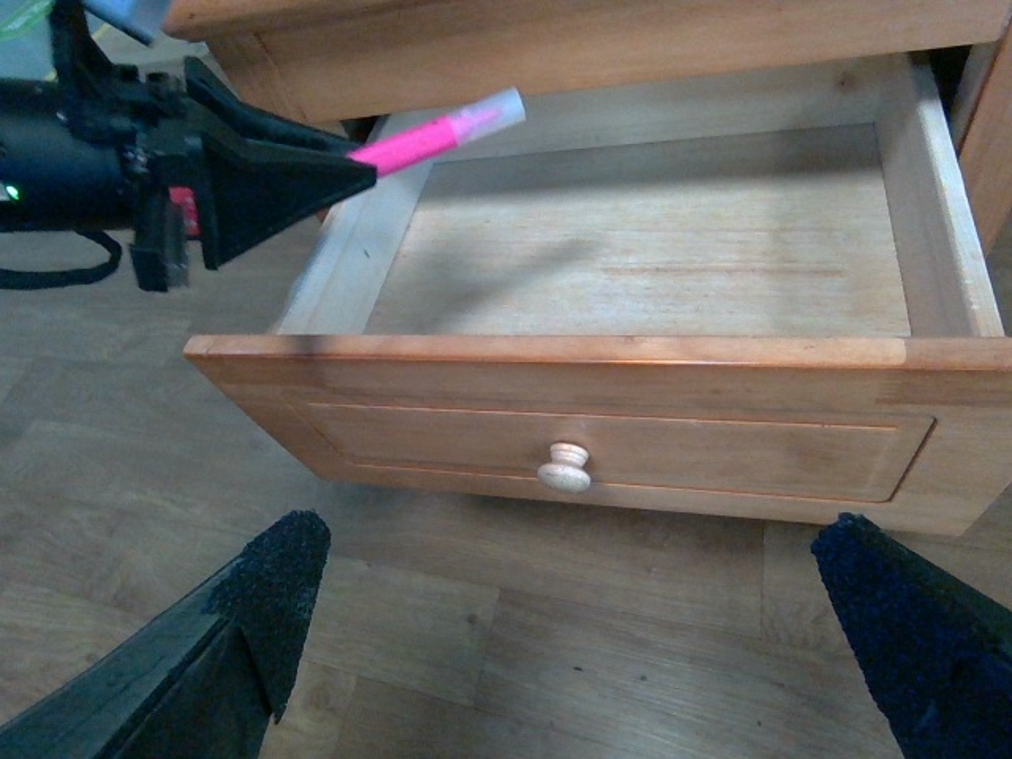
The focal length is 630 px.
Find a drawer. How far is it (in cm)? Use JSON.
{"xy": [696, 457], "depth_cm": 29.4}
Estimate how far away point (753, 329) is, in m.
0.36
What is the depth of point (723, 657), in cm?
53.6
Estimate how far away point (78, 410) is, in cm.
96.0
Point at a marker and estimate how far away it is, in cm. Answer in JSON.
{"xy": [435, 133], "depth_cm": 28.9}
